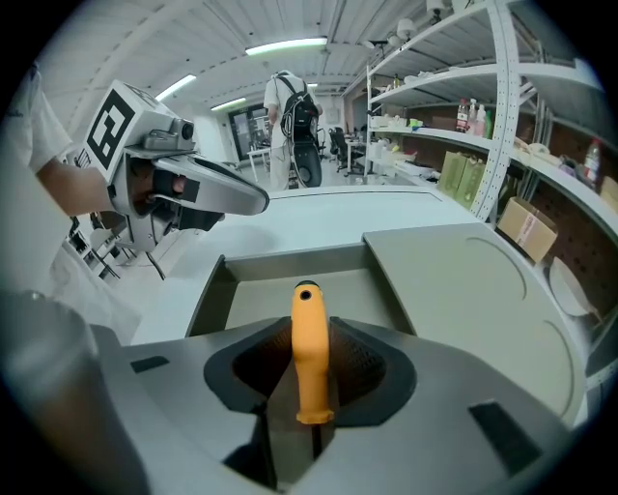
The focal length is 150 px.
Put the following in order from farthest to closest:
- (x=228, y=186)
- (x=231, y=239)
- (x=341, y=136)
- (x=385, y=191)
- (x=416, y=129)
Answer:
(x=341, y=136) > (x=416, y=129) > (x=385, y=191) > (x=231, y=239) > (x=228, y=186)

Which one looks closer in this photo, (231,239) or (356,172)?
(231,239)

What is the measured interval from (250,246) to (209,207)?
0.101 meters

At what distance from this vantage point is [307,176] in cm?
125.3

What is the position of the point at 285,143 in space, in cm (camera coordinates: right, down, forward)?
(-22.4, -95.2, 115.5)

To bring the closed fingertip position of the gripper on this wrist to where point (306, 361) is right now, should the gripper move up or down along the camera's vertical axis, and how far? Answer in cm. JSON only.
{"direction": "down", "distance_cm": 2.0}

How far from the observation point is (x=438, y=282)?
79 millimetres

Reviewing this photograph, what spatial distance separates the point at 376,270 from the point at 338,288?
1.78 inches

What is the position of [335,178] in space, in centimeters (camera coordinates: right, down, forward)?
(58.3, -160.0, 313.2)

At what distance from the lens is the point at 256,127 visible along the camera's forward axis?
4.789 meters

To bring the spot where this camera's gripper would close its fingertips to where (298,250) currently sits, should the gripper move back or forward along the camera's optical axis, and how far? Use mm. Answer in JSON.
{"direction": "forward", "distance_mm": 26}

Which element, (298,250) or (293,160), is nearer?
(298,250)

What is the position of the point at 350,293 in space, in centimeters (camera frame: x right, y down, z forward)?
(3.7, 4.2, 13.0)

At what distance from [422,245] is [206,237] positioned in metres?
0.319

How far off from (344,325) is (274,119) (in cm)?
165.9

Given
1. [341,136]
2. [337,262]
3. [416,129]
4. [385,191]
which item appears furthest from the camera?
[341,136]

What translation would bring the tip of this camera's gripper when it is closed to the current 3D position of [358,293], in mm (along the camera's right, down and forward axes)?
(52, -11, 22)

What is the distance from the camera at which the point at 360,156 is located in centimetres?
305.8

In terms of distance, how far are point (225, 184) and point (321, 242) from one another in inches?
5.38

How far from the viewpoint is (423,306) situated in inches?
2.71

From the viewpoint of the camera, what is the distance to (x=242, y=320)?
11.7 centimetres

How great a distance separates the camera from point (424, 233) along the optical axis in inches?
4.72

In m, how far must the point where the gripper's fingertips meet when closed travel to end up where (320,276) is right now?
0.051

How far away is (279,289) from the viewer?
14.0 cm

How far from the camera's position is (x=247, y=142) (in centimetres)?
514.9

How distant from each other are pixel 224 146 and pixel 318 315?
23.063 ft

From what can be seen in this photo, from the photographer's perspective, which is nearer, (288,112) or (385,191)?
(385,191)
